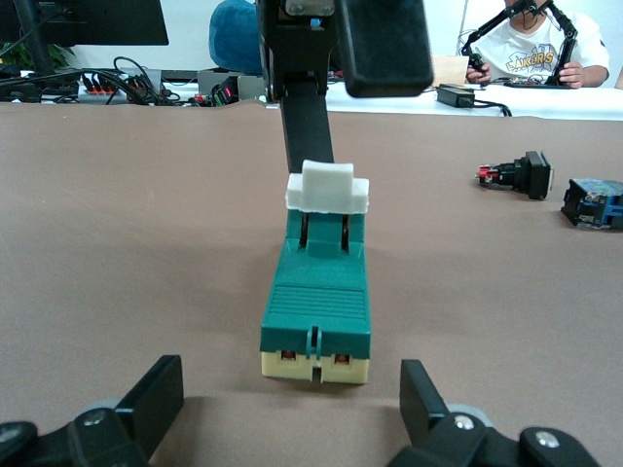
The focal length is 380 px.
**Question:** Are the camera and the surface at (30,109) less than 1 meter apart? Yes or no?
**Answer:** Yes.

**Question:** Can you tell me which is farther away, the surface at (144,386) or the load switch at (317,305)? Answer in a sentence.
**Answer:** When the surface at (144,386) and the load switch at (317,305) are compared by camera distance, the farther is the load switch at (317,305).

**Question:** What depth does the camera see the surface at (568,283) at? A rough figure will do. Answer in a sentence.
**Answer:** Relative to the camera, the surface at (568,283) sits at a depth of 0.23 meters.

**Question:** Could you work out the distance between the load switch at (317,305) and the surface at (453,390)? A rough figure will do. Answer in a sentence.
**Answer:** The vector from the load switch at (317,305) to the surface at (453,390) has a length of 0.07 meters.

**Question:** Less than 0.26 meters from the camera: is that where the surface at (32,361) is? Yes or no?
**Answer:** Yes.

